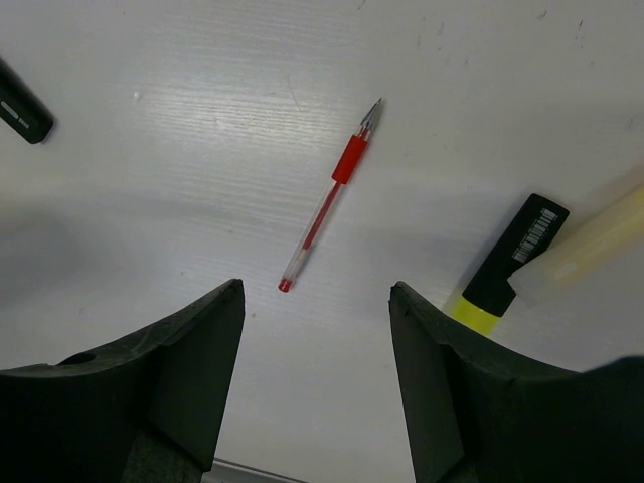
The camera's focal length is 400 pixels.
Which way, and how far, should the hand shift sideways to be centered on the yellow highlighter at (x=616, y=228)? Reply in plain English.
Approximately 15.5 cm to the right.
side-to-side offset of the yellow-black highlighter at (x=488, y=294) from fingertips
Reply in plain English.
Looks like 9.9 cm to the right.
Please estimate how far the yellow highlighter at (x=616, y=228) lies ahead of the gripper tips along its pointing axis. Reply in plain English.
About 5.6 cm along the axis.
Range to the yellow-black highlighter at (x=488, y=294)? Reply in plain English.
23.3 cm from the camera.
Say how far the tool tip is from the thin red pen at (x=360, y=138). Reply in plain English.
Around 11.7 cm to the thin red pen at (x=360, y=138).
